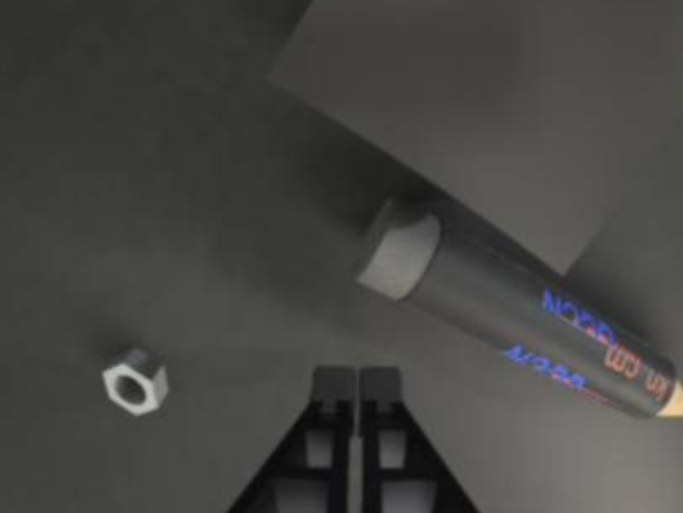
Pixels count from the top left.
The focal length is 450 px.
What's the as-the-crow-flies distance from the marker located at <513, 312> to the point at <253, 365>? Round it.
0.07 m
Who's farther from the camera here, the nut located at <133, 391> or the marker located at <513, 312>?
the nut
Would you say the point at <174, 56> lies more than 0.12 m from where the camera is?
no
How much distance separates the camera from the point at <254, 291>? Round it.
0.11 m
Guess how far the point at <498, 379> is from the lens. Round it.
0.11 m
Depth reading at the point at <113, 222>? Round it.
0.10 m
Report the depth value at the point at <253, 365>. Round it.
0.12 m
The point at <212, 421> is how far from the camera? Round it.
0.13 m
